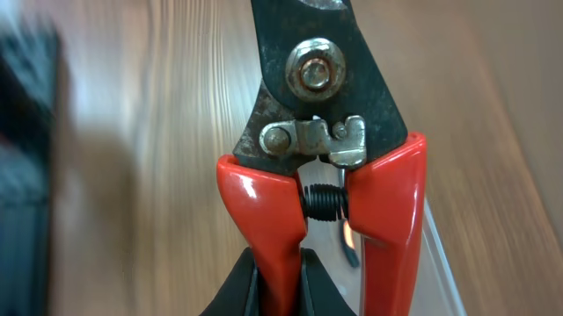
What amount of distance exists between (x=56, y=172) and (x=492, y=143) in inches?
26.32

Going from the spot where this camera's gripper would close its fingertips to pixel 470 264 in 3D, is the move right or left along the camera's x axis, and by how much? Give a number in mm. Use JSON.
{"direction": "right", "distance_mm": 286}

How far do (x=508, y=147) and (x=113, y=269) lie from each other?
640 millimetres

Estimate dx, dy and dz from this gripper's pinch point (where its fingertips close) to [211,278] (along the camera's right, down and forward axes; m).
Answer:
(-0.084, 0.117, 0.260)

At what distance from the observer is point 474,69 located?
0.537 m

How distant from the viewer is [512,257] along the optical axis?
1.436 feet

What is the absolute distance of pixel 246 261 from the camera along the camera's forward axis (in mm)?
80

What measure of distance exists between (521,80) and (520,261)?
12.12 inches

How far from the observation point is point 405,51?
518mm

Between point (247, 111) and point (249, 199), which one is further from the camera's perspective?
point (247, 111)

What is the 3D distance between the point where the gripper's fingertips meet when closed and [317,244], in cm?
31.1

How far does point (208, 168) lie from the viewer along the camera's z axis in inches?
15.46

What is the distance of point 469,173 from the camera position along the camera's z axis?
46.7cm

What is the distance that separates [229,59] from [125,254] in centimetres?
31.1

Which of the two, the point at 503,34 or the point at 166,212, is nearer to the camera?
the point at 166,212

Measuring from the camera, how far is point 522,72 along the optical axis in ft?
1.621

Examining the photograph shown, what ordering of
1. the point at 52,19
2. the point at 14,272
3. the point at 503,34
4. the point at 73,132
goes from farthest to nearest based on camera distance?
the point at 503,34 → the point at 52,19 → the point at 73,132 → the point at 14,272

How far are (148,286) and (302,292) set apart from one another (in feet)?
1.093

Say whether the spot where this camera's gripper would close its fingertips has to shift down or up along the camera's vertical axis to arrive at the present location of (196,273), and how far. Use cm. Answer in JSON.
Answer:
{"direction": "down", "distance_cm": 11.0}

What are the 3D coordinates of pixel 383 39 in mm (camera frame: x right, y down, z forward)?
(189, -213, 516)

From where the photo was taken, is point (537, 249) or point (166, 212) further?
point (537, 249)

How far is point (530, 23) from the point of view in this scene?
477 mm

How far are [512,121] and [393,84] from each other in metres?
0.236

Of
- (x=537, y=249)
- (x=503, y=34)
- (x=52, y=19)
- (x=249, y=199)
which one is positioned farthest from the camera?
(x=503, y=34)

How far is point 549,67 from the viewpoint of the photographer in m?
0.457

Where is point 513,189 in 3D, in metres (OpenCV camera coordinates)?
(0.393, 0.054, 0.474)

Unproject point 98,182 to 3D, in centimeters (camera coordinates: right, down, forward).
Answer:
(-23.1, 3.2, 36.3)
